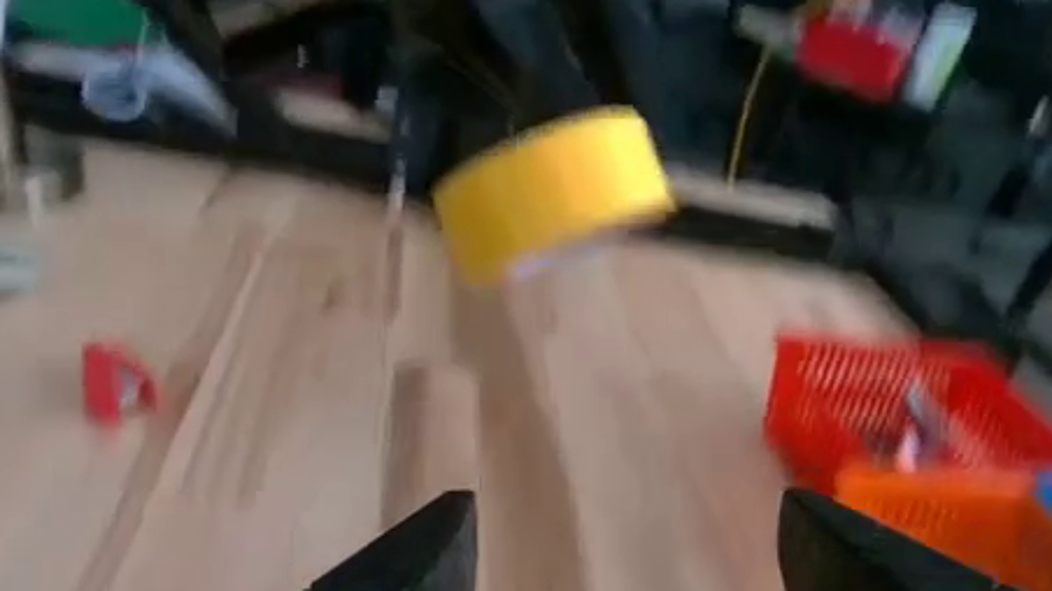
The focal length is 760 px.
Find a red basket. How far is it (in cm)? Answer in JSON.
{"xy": [841, 380], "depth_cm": 44.3}
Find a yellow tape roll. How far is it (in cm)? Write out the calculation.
Position in the image: (566, 182)
Opposite edges: (445, 233), (655, 150)
Apparent span = √((655 − 445)² + (233 − 150)²) = 226 px
Physical span ≈ 6.1 cm
Depth = focal length × physical span / apparent span = 760 × 6.1 / 226 = 20.5 cm
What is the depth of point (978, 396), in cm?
45.6
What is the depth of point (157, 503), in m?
0.29
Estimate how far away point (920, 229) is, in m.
3.77
